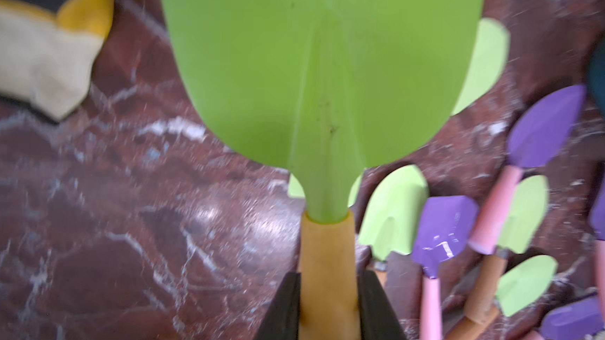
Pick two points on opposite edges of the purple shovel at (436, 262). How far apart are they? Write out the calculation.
Actual size ≈ 16.9 cm
Opposite edges: (419, 335), (453, 196)
Size in pixels = √((453 − 419)² + (335 − 196)²) = 143 px
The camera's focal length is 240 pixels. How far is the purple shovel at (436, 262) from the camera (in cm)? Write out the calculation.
Distance = focal length × actual size / size in pixels = 240 × 16.9 / 143 = 28.4 cm
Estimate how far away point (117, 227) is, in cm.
21.9
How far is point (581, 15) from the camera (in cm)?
27.6
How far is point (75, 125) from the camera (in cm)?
19.9
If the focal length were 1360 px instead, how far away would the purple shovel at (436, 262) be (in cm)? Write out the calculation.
Distance = focal length × actual size / size in pixels = 1360 × 16.9 / 143 = 160.7 cm
